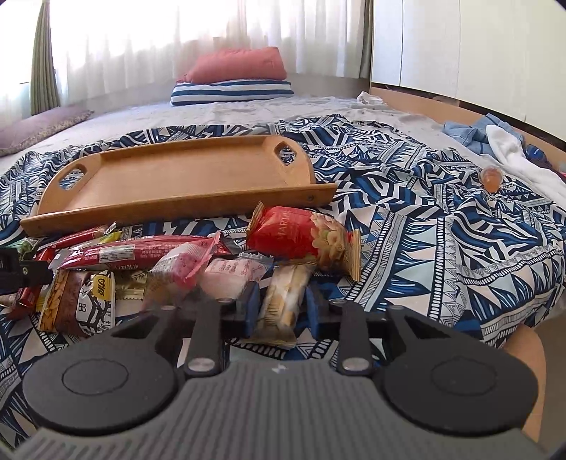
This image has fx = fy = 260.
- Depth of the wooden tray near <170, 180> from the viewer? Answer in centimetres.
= 32.2
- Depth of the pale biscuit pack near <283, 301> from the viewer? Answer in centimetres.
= 12.5
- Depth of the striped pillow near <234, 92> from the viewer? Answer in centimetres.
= 118.4
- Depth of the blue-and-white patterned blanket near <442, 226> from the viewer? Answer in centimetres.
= 21.0
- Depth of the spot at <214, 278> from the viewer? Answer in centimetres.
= 14.3
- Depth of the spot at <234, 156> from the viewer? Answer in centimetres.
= 41.0
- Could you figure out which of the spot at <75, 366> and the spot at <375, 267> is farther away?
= spot at <375, 267>
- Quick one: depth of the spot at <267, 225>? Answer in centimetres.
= 18.3
